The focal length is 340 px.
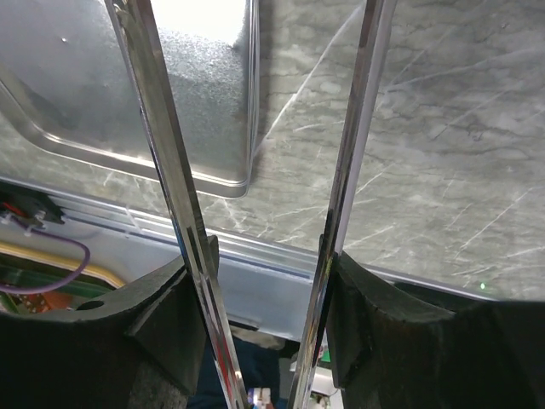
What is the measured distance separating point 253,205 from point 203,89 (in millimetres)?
126

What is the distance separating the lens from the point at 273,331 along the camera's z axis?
2.537 feet

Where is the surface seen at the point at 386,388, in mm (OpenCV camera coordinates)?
(20, 34, 60)

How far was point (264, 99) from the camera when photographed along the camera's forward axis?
0.18 meters

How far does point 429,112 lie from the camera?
167 mm

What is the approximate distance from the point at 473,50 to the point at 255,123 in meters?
0.12

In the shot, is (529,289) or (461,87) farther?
(529,289)

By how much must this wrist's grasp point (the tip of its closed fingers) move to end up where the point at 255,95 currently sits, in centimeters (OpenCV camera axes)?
(-0.7, -7.7, 3.4)

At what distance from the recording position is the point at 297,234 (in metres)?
0.32

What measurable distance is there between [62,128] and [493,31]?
281mm

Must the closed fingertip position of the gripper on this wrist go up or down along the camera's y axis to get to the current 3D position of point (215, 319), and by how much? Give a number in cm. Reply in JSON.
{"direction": "down", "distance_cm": 2.2}

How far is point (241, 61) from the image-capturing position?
166mm

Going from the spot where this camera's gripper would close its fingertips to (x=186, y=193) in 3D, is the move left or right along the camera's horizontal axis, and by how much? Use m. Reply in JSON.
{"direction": "left", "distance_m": 0.019}

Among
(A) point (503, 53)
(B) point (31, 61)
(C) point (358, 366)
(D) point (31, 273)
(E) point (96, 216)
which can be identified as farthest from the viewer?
(D) point (31, 273)

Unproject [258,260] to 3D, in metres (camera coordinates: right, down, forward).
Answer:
(-0.024, 0.069, 0.401)

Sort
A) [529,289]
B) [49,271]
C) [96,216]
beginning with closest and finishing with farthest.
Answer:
1. [529,289]
2. [96,216]
3. [49,271]

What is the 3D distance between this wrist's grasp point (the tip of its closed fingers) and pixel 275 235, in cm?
18.5

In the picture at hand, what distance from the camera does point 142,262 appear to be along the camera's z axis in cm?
53.0

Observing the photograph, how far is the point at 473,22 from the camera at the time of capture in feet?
0.42

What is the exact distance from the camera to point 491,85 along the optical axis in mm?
147

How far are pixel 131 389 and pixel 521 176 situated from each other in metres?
0.21

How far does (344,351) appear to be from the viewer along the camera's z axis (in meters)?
0.09

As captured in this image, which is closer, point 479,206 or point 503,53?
point 503,53

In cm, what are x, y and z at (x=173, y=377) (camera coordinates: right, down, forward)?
(-2.8, 4.6, 8.8)

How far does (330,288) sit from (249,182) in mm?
160

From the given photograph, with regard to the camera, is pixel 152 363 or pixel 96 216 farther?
pixel 96 216

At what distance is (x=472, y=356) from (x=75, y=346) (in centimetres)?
5.3
